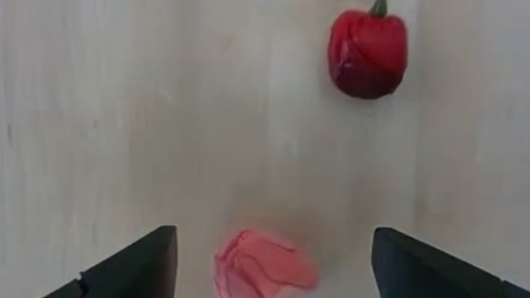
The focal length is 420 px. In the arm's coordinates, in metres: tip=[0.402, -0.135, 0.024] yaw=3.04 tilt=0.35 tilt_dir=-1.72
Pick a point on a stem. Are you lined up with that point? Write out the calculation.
Stem: at (380, 7)
Where the gripper would land: (276, 244)
Error right in the image ≈ 0.030 m
Error up in the image ≈ 0.064 m
Image right, in the arm's axes = (cos(yaw), sin(yaw)) = (cos(3.04), sin(3.04)) = (-0.995, 0.101)
Image up, in the arm's axes = (-sin(yaw), cos(yaw)) = (-0.101, -0.995)
Move = error right × image right + error up × image up = 0.030 × (-0.995, 0.101) + 0.064 × (-0.101, -0.995) = (-0.036, -0.061) m
Goal = tip + move = (0.402, -0.135) + (-0.036, -0.061) = (0.366, -0.196) m
Length of the move = √((-0.036)² + (-0.061)²) = 0.071 m
Lined up (within 0.02 m)? 0.071 ≥ 0.02, so no
